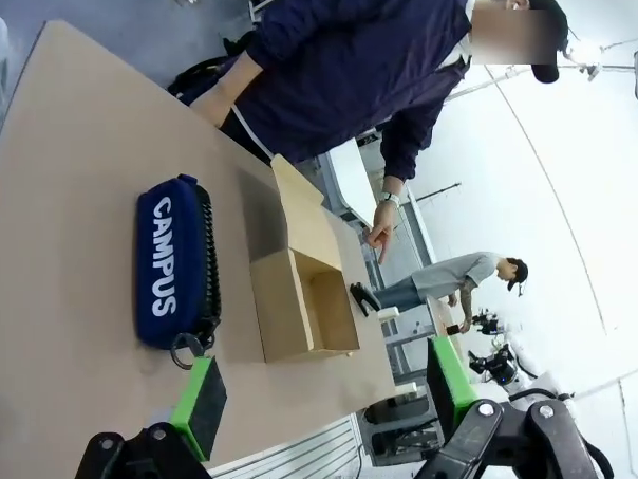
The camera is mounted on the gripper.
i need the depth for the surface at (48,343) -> 29.4 cm.
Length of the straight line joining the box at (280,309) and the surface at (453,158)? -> 465.3 cm.
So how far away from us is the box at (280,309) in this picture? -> 63.2 cm.
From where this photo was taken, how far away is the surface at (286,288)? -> 63.5 cm.
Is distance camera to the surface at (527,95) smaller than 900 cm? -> Yep.
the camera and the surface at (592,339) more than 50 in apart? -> Yep.
